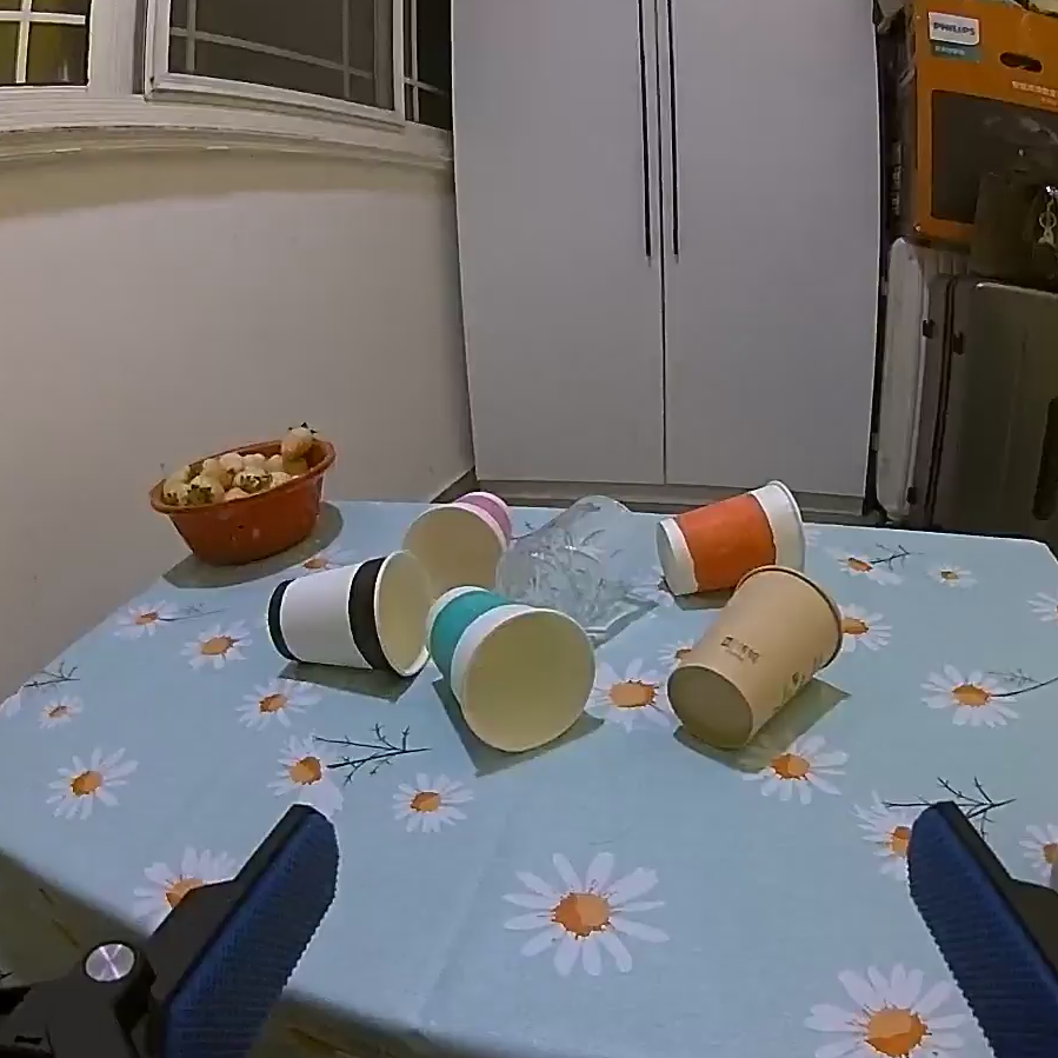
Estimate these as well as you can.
Prompt: If you cropped inward from the right edge of this photo, which would be cut off first, the tan cup at (x=753, y=656) or the pink cup at (x=457, y=536)?
Response: the tan cup

Prompt: Would turning the camera right swing it away from or toward the black-banded cup at (x=347, y=614)?
Response: away from

Prompt: If a robot asked for the leftmost of the teal-banded cup at (x=510, y=665) and the tan cup at (x=753, y=656) picked the teal-banded cup at (x=510, y=665), did it make a mistake?
Response: no

